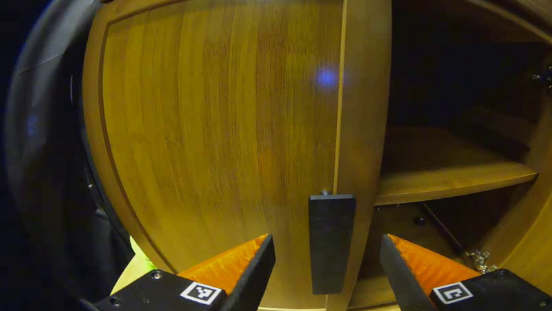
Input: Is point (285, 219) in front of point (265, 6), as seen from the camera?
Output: No.
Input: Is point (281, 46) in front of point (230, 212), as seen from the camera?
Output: Yes.
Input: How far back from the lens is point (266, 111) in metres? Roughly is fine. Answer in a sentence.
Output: Its depth is about 0.15 m.
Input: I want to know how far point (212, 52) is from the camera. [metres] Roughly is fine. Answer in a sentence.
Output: Point (212, 52) sits about 0.13 m away.
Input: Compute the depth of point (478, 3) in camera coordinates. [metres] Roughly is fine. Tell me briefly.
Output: Close to 0.09 m.
